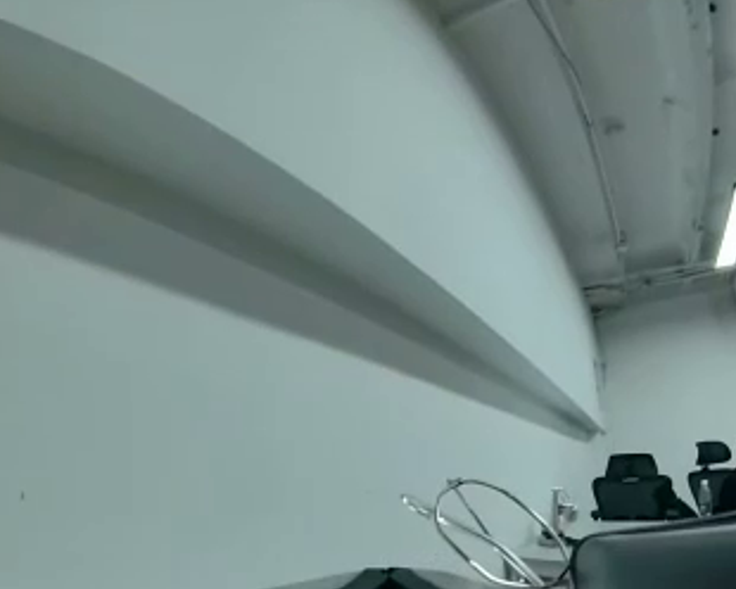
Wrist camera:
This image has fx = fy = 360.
[request] Say the depth of the spot at column 445, row 388. A rough figure will do.
[reply] Approximately 3 ft
[request] Given the spot at column 516, row 414 and the spot at column 670, row 233, return the one farther from the camera.
[reply] The spot at column 670, row 233
[request] Which of these is closer to the viewer: the spot at column 468, row 464 or the spot at column 525, row 435?
[reply] The spot at column 468, row 464
[request] Estimate the true distance between the spot at column 468, row 464 and the spot at column 654, row 447. A rough figure will do.
[reply] Approximately 12 ft
[request] Next: the spot at column 459, row 250 or the spot at column 654, row 447, which is closer to the camera?
[reply] The spot at column 459, row 250
[request] The spot at column 459, row 250 to the spot at column 516, row 414, how far? A rough figure will do.
[reply] Approximately 3 ft
[request] What is the Euclidean distance between the spot at column 445, row 388 and the spot at column 670, row 233? A rough figure will do.
[reply] Approximately 11 ft
